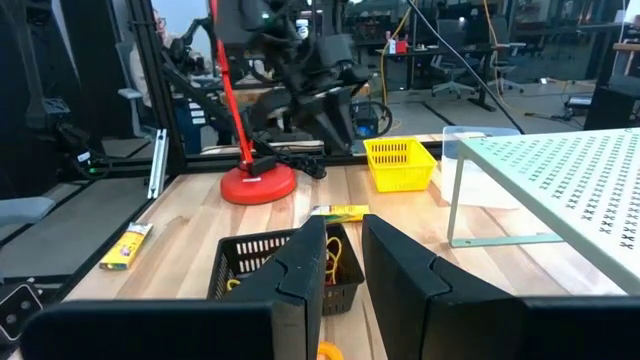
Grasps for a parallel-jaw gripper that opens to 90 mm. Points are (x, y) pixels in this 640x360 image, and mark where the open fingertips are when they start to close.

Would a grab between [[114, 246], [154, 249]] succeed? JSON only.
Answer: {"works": true}

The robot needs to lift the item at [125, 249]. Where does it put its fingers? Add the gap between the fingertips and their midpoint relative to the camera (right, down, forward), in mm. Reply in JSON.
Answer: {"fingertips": [[92, 267], [151, 250]], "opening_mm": 74, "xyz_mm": [-273, 114, 454]}

